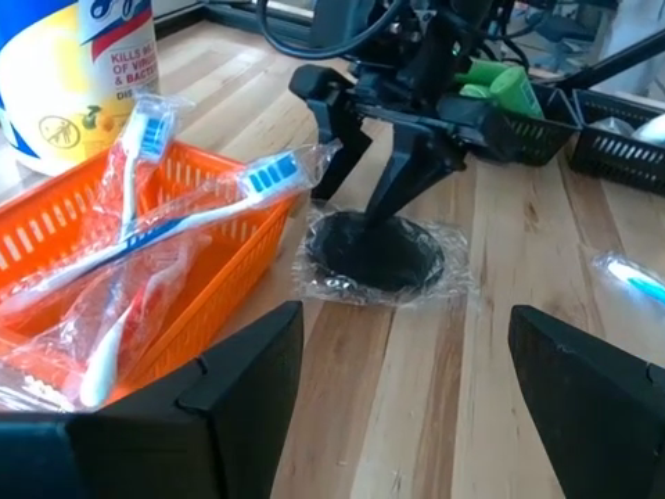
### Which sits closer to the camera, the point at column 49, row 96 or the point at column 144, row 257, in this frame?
The point at column 144, row 257.

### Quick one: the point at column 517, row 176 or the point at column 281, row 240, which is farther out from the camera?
The point at column 517, row 176.

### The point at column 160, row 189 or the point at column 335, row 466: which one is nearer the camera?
The point at column 335, row 466.

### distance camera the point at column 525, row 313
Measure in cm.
About 9.6 centimetres.

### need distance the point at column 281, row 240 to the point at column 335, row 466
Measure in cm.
About 16.0 centimetres.

